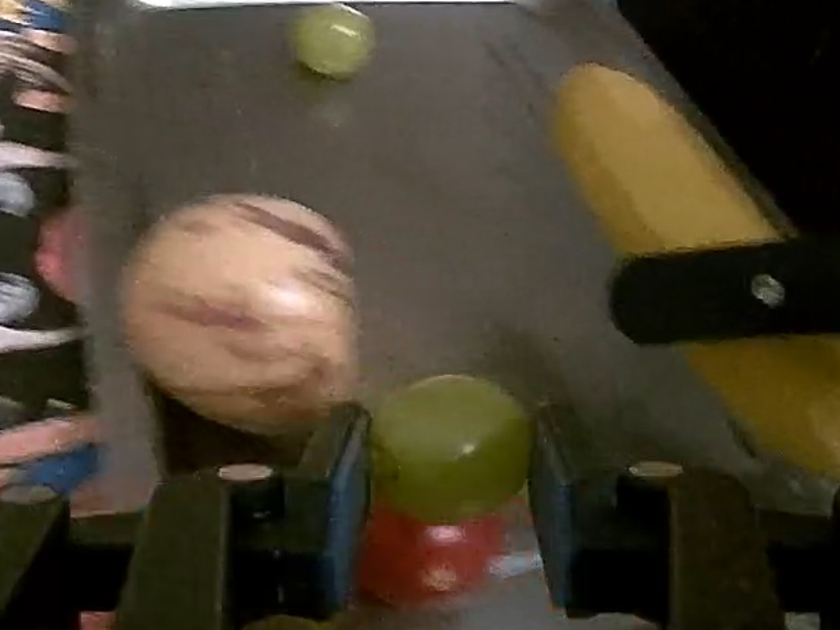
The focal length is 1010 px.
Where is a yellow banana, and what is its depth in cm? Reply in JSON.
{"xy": [656, 184], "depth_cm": 22.3}
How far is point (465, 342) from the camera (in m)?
0.26
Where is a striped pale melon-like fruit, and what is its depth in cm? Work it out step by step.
Pixel: (244, 312)
Opposite edges: (240, 195), (240, 431)
Size in pixels = 431 − 195 = 236 px
Physical size ≈ 4.9 cm
Distance from the camera = focal length × physical size ÷ size in pixels = 1010 × 4.9 ÷ 236 = 21.0 cm
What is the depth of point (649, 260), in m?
0.20
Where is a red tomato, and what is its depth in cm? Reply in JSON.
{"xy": [433, 556], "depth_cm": 17.8}
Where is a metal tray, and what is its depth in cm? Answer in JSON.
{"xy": [440, 143], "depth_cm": 32.7}
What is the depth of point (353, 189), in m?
0.30
